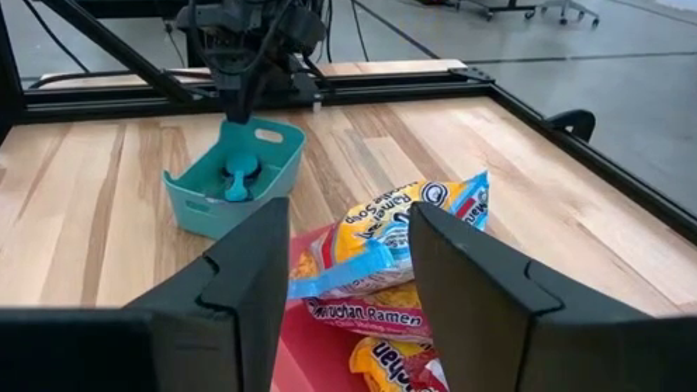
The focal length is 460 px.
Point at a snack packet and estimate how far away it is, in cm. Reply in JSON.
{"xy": [354, 263], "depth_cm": 27.3}
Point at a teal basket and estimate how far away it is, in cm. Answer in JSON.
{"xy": [207, 215], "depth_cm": 40.6}
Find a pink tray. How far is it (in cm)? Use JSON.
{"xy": [316, 344], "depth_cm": 34.1}
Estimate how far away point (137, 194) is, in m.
0.490
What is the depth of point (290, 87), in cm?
68.8
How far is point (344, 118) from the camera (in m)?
0.678
